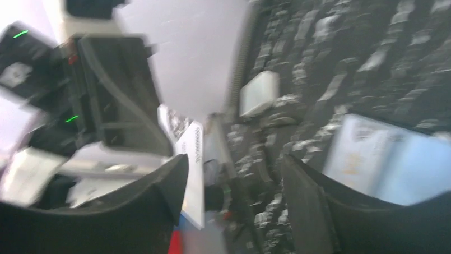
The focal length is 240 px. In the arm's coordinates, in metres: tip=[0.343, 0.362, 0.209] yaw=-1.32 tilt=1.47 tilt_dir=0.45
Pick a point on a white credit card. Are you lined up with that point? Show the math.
White credit card: pixel (184, 129)
Going straight down, the gripper lands at: (409, 187)
Offset right in the picture ≈ -0.027 m
Offset up in the picture ≈ 0.025 m
Picture right, in the arm's axes = (cos(yaw), sin(yaw)) = (cos(-1.32), sin(-1.32)) = (0.248, -0.969)
Picture up, in the arm's axes = (-sin(yaw), cos(yaw)) = (0.969, 0.248)
Move = offset right × picture right + offset up × picture up = -0.027 × (0.248, -0.969) + 0.025 × (0.969, 0.248) = (0.018, 0.032) m
Goal = tip + move = (0.343, 0.362) + (0.018, 0.032) = (0.361, 0.394) m
Distance to move = √(0.018² + 0.032²) = 0.037 m
Lined up (within 0.02 m)? 0.037 ≥ 0.02, so no
